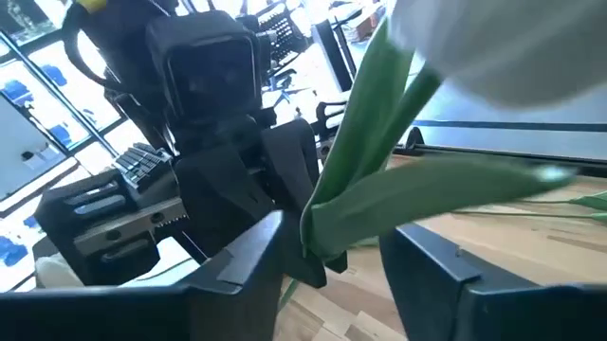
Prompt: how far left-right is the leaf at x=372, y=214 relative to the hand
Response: 0.6 cm to the right

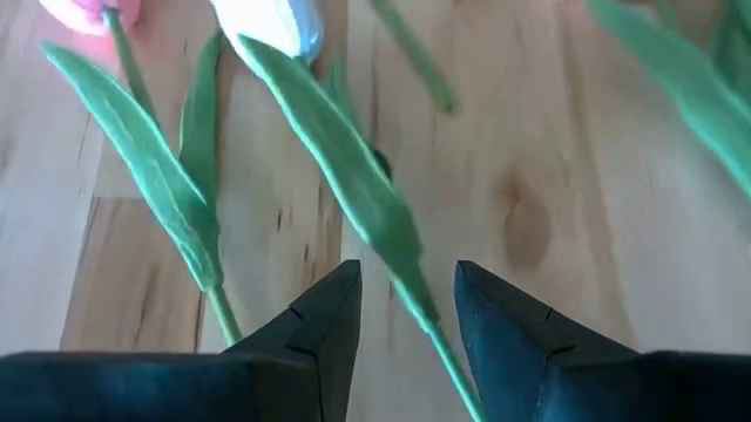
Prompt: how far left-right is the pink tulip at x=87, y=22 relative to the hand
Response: 11.3 cm to the left

